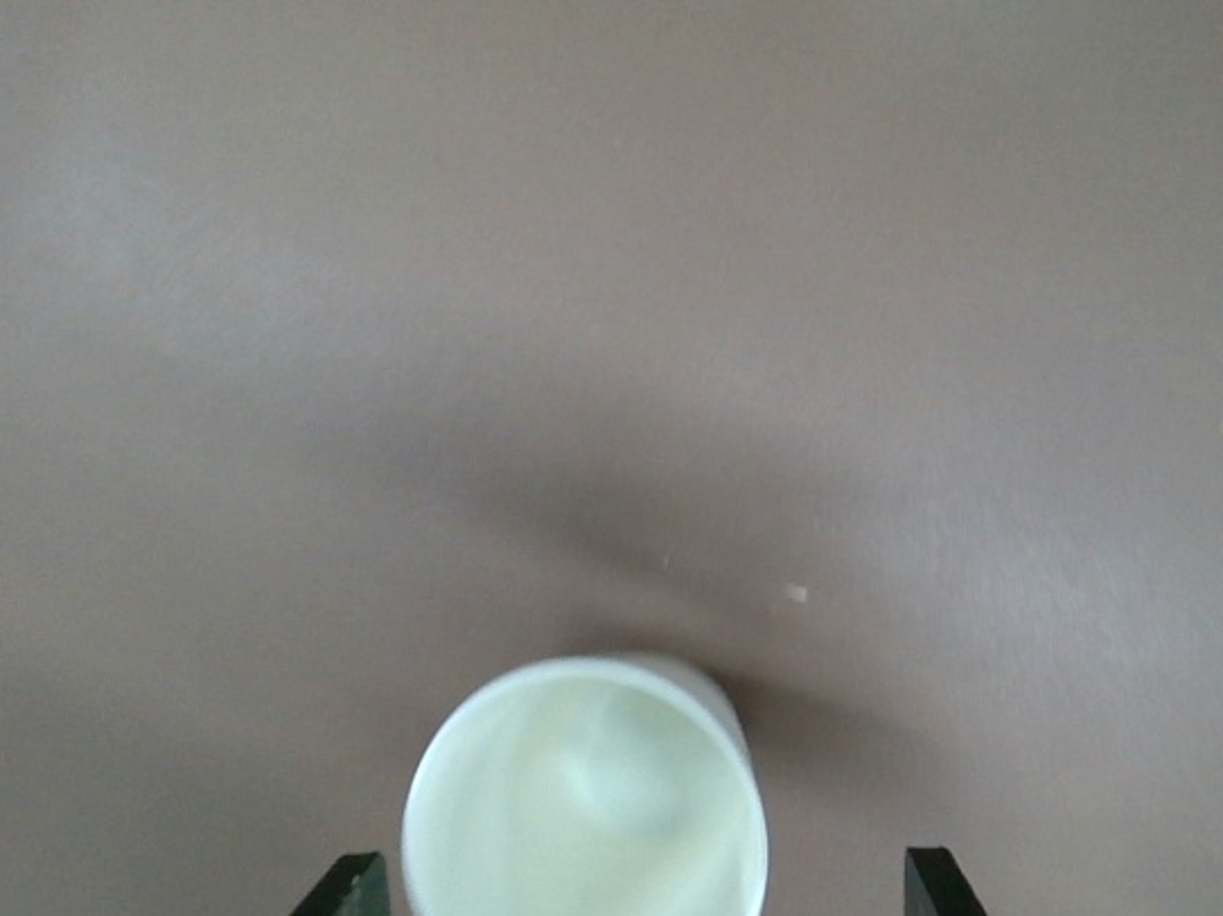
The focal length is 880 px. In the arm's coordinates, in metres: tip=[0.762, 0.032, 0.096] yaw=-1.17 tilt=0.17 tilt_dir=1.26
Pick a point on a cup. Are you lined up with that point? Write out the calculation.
Cup: at (617, 833)
Spot straight below the gripper: (705, 751)
Gap right in the image ≈ -0.025 m
Gap up in the image ≈ -0.023 m
Image right, in the arm's axes = (cos(yaw), sin(yaw)) = (cos(-1.17), sin(-1.17)) = (0.390, -0.921)
Image up, in the arm's axes = (-sin(yaw), cos(yaw)) = (0.921, 0.390)
Move = gap right × image right + gap up × image up = -0.025 × (0.390, -0.921) + (-0.023) × (0.921, 0.390) = (-0.031, 0.014) m
Target = tip + move = (0.762, 0.032) + (-0.031, 0.014) = (0.731, 0.046) m
Distance to move = √((-0.031)² + 0.014²) = 0.034 m
Lined up (within 0.02 m)? 0.034 ≥ 0.02, so no
